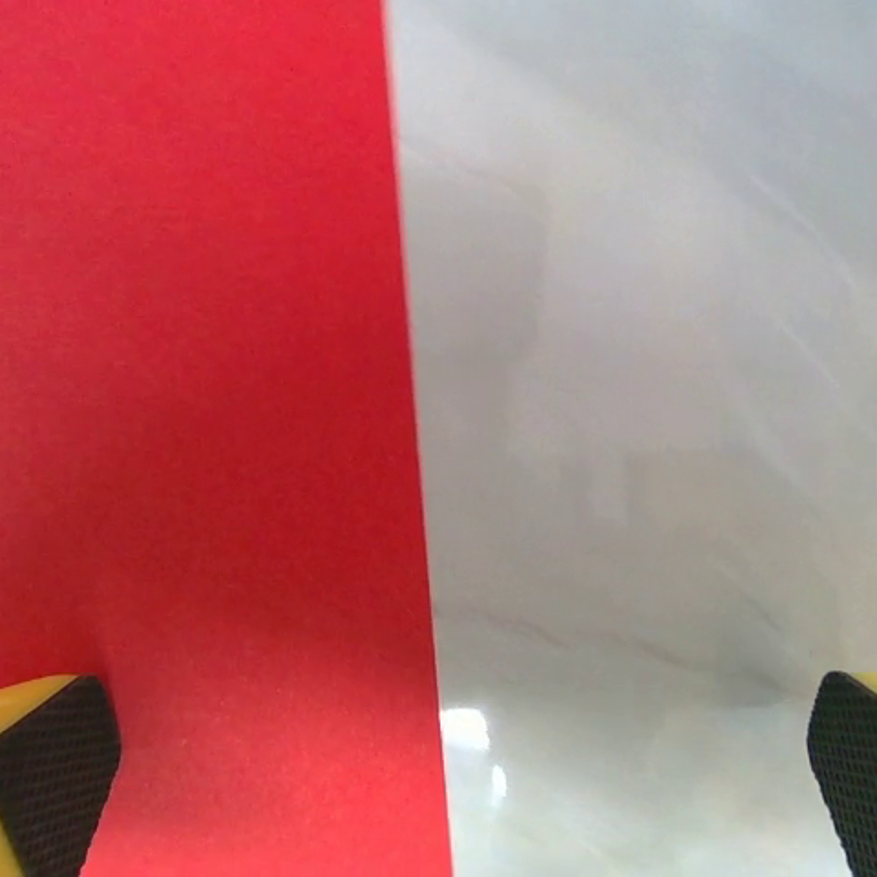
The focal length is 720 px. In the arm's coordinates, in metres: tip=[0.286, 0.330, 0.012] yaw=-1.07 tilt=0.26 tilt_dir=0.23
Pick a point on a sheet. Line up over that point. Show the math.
Sheet: at (148, 421)
Going straight down, the gripper lands at: (460, 701)
Gap right in the picture ≈ -0.036 m
Gap up in the picture ≈ 0.039 m
Picture right, in the arm's axes = (cos(yaw), sin(yaw)) = (cos(-1.07), sin(-1.07)) = (0.480, -0.877)
Picture up, in the arm's axes = (-sin(yaw), cos(yaw)) = (0.877, 0.480)
Move = gap right × picture right + gap up × picture up = -0.036 × (0.480, -0.877) + 0.039 × (0.877, 0.480) = (0.017, 0.050) m
Goal = tip + move = (0.286, 0.330) + (0.017, 0.050) = (0.303, 0.380) m
Length of the move = √(0.017² + 0.050²) = 0.053 m
Already lined up (within 0.02 m)? 0.053 ≥ 0.02, so no
